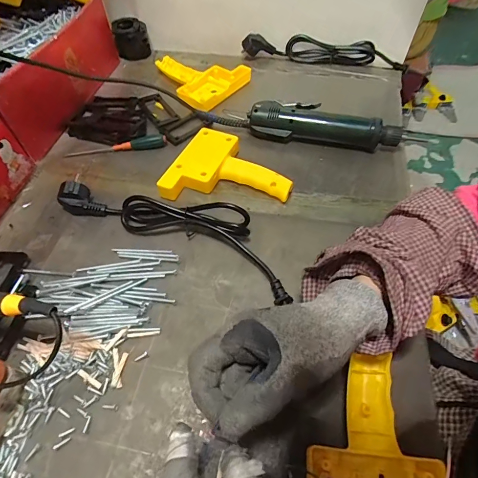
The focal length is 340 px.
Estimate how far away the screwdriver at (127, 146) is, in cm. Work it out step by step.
Edges: (65, 156), (167, 141)
Actual size parallel to the image plane ≈ 15.0 cm
Size in the image = sqrt((167 - 65)^2 + (156 - 141)^2) = 103 px
Depth = focal length * actual size / size in the image = 340 * 15.0 / 103 = 49.5 cm
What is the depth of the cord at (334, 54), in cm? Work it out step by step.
Edges: (242, 48), (404, 64)
Actual size parallel to the image plane ≈ 30.4 cm
Size in the image = sqrt((404 - 242)^2 + (64 - 48)^2) = 163 px
Depth = focal length * actual size / size in the image = 340 * 30.4 / 163 = 63.4 cm
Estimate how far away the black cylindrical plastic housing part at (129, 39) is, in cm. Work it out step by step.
Edges: (126, 17), (137, 60)
Actual size parallel to the image plane ≈ 8.6 cm
Size in the image = sqrt((137 - 126)^2 + (60 - 17)^2) = 44 px
Depth = focal length * actual size / size in the image = 340 * 8.6 / 44 = 66.5 cm
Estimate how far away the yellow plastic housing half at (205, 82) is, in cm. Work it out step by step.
Edges: (155, 65), (251, 77)
Actual size parallel to the image plane ≈ 16.5 cm
Size in the image = sqrt((251 - 155)^2 + (77 - 65)^2) = 97 px
Depth = focal length * actual size / size in the image = 340 * 16.5 / 97 = 57.8 cm
